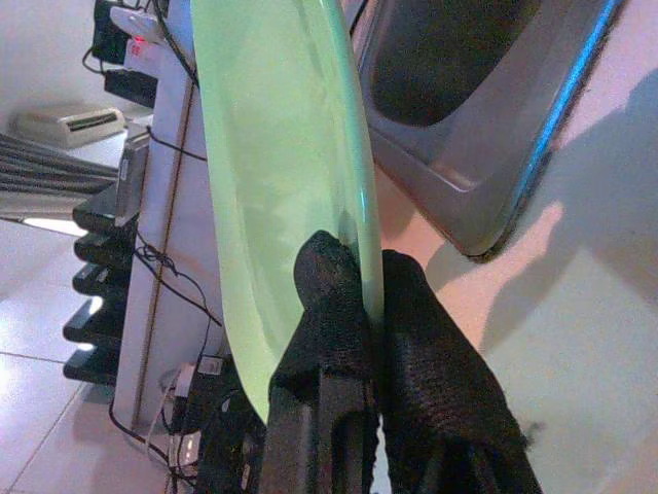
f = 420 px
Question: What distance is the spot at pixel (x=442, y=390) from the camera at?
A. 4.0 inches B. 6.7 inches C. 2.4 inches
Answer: C

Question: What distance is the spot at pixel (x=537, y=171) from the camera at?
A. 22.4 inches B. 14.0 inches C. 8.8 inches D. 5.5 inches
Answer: D

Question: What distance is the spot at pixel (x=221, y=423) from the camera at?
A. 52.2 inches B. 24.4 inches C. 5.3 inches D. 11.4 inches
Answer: B

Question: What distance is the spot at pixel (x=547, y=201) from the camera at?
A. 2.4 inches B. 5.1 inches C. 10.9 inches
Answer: B

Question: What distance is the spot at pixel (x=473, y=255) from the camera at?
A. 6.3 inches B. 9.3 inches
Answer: A

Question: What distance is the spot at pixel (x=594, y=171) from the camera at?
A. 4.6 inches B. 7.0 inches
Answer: A

